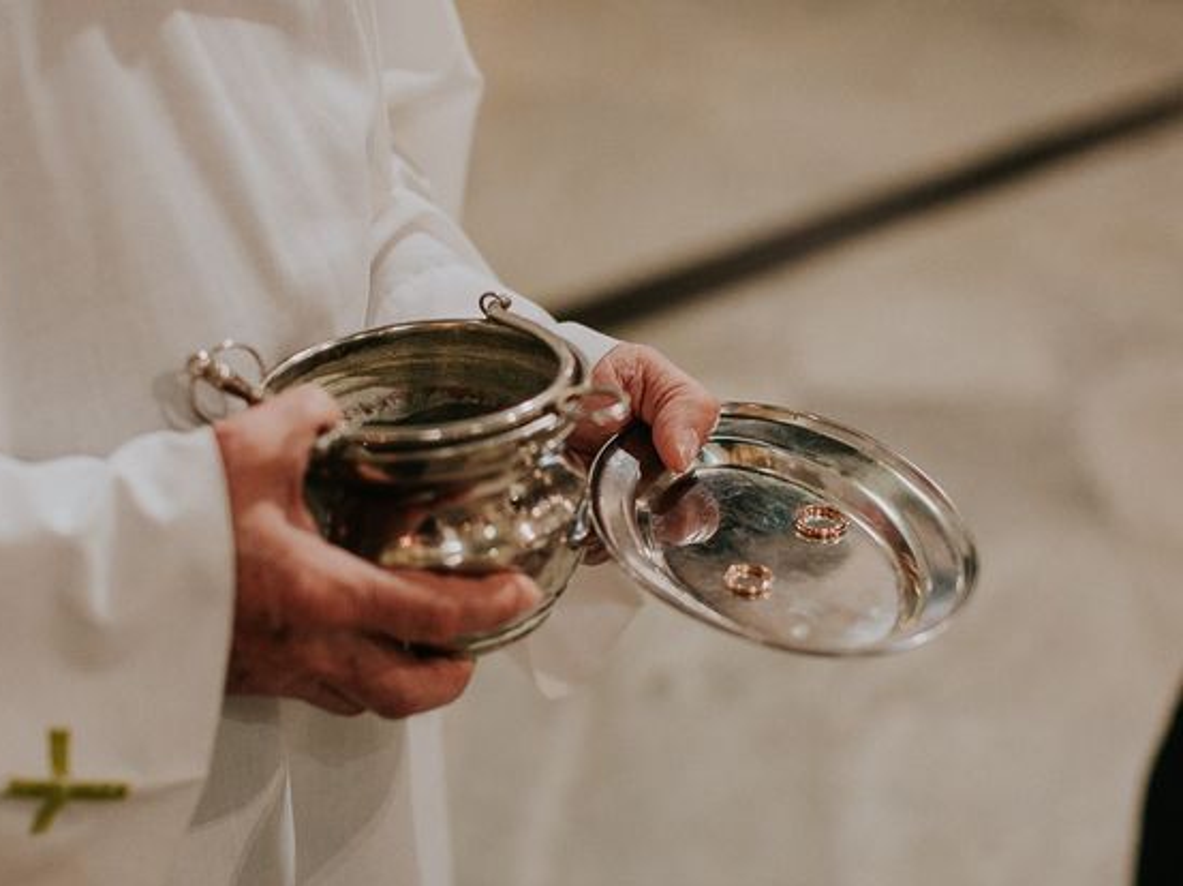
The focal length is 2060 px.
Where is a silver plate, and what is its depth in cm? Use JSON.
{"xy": [760, 531], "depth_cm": 90.2}
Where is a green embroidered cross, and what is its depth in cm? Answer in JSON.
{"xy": [60, 784], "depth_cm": 78.7}
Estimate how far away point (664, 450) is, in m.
0.904
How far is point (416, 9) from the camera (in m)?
1.034
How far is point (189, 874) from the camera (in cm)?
89.3
